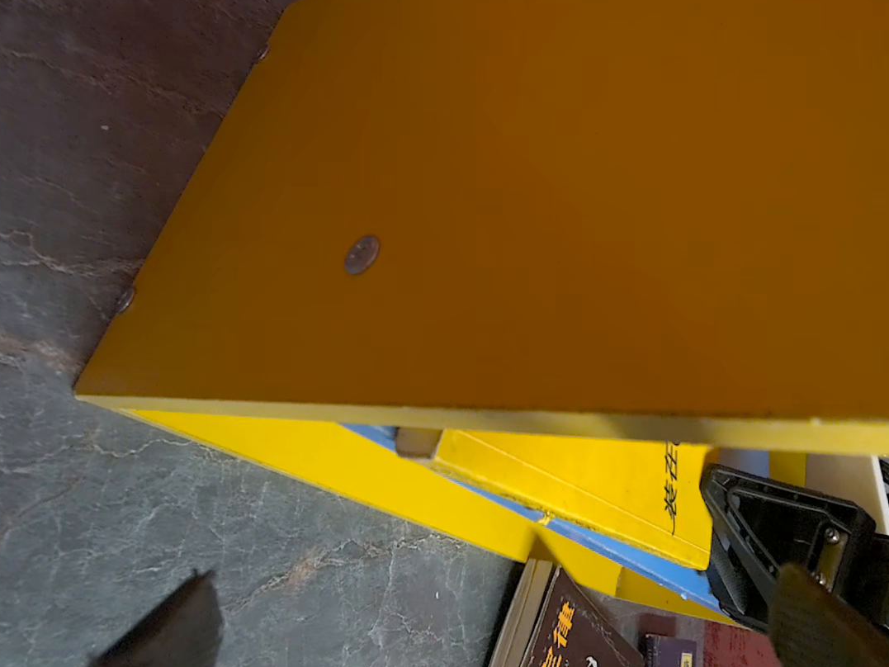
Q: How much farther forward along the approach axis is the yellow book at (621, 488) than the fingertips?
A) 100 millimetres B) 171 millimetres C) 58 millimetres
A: A
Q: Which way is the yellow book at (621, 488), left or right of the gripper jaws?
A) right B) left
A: A
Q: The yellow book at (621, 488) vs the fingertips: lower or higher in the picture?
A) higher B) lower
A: A
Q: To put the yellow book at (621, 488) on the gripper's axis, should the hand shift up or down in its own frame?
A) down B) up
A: A
